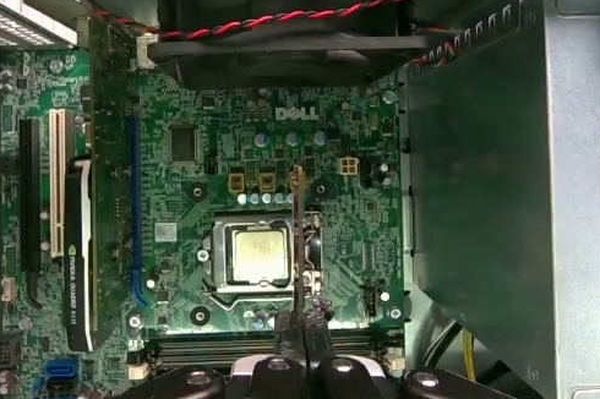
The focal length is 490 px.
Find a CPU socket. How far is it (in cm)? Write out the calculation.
Pixel: (245, 253)
Edge pixels: (246, 213), (246, 293)
Apparent size = 293 - 213 = 80 px
Real size ≈ 4.8 cm
Distance = focal length · real size / apparent size = 490 · 4.8 / 80 = 29.4 cm
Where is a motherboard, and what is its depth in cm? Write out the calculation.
Pixel: (147, 211)
Edge pixels: (1, 220), (402, 220)
Apparent size = 402 - 1 = 401 px
Real size ≈ 24.4 cm
Distance = focal length · real size / apparent size = 490 · 24.4 / 401 = 29.8 cm
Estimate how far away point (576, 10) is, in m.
0.16
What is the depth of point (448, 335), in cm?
28.5
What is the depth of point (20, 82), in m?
0.29
